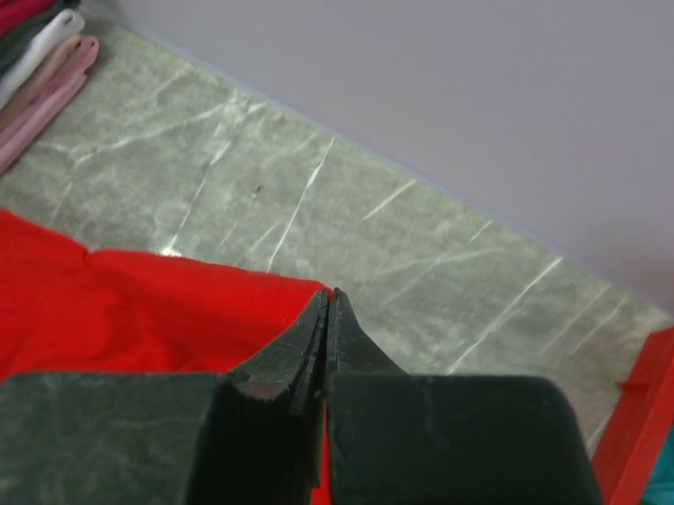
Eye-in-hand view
Of the point at <487, 334> and the point at <304, 107>, the one nearer the lens is the point at <487, 334>.
In this image, the depth of the point at <158, 140> is roughly 42.7 centimetres.
The camera's distance to the point at <76, 84> comes out to 44.4 centimetres.
The depth of the point at <404, 273> is 37.2 centimetres.
The real-world distance between the point at <404, 273> and the point at <424, 298> is approximately 2.8 centimetres.
